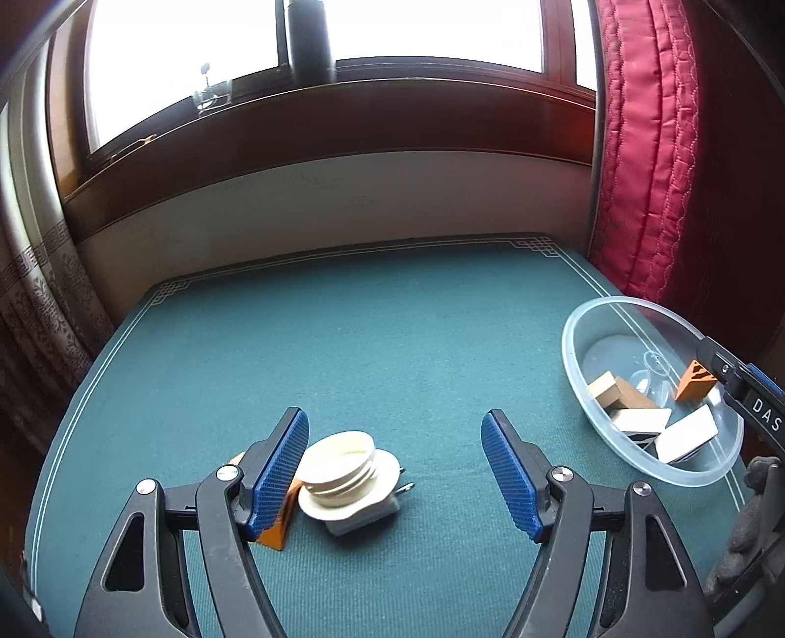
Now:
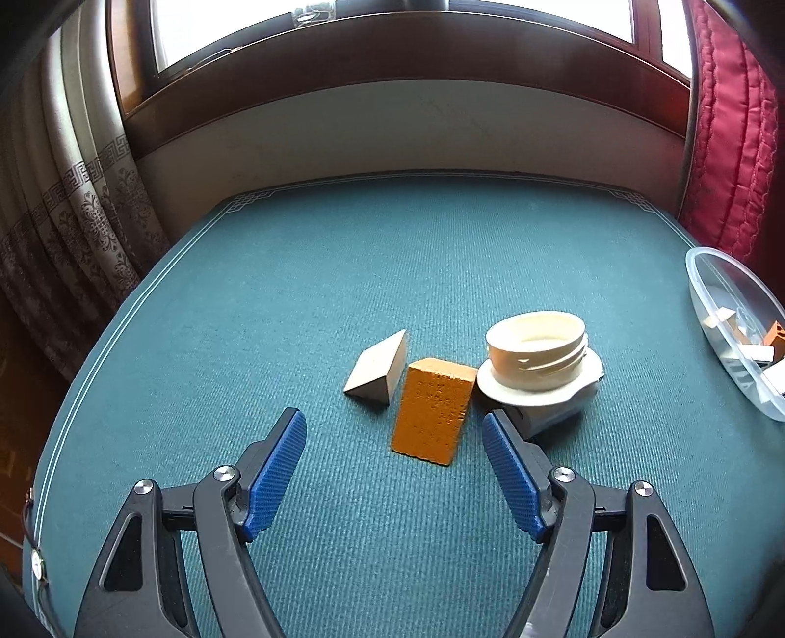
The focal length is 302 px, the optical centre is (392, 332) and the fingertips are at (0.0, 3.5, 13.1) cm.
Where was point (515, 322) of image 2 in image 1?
[325, 444]
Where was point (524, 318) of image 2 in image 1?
[333, 439]
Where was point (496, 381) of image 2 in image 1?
[309, 496]
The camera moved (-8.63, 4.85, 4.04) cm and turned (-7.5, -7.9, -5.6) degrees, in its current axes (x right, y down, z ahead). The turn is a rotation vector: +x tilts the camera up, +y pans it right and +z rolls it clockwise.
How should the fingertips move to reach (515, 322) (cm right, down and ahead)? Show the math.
Match in image 1: (325, 444)
Lens distortion: too large to triangulate
Depth ≈ 15.0 cm
Right of the camera ≈ 6.5 cm
Down from the camera ≈ -0.5 cm
From the fingertips = (right, down, depth) - fingertips = (6.5, -0.5, 15.0) - (0.0, 3.5, 13.1) = (6.5, -4.0, 1.9) cm
Between the fingers? no
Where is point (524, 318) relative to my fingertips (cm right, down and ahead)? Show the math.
Match in image 1: (333, 439)
Lens distortion: too large to triangulate
Depth ≈ 15.0 cm
Right of the camera ≈ 7.0 cm
Down from the camera ≈ -0.8 cm
From the fingertips = (right, down, depth) - fingertips = (7.0, -0.8, 15.0) - (0.0, 3.5, 13.1) = (7.0, -4.3, 1.9) cm
Between the fingers? no
